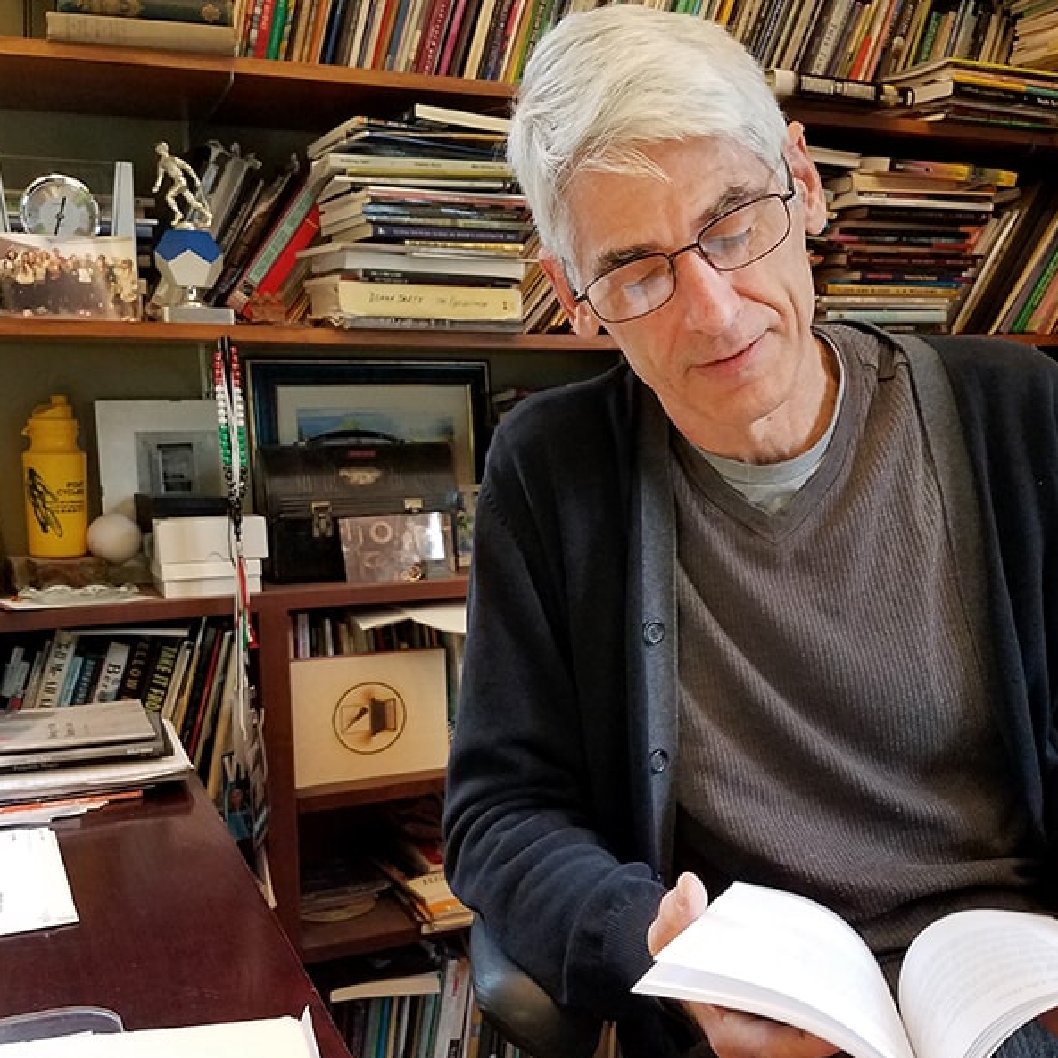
<question>From end to end, how long is the eyeglasses at <710, 245>?</question>
<answer>around 14.3 cm</answer>
<question>How far back from the lens is the eyeglasses at <710, 245>?</question>
<answer>around 113.1 cm</answer>
